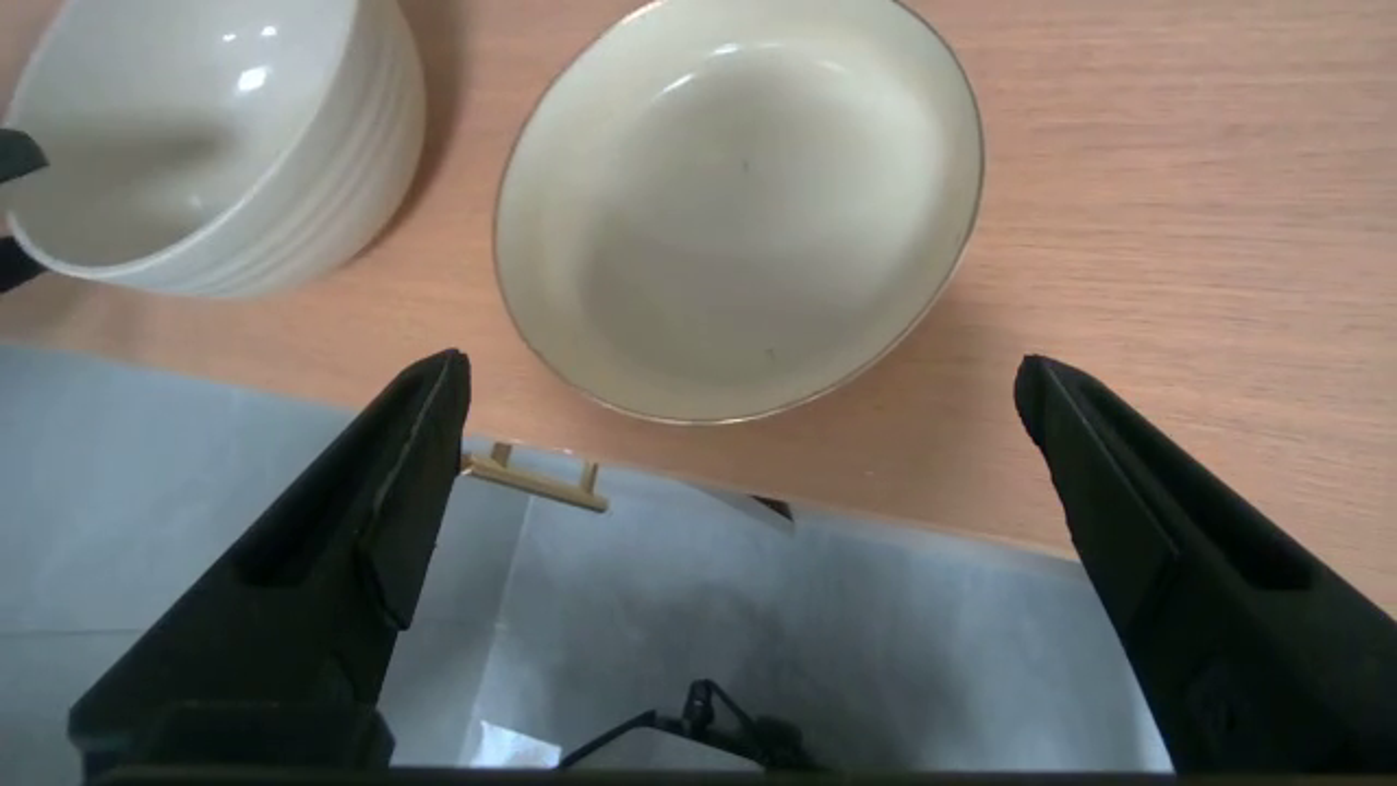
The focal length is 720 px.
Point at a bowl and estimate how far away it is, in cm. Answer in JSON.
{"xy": [745, 173], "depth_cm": 25.3}
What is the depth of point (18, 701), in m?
0.482
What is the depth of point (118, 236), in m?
0.261
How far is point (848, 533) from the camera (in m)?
0.935
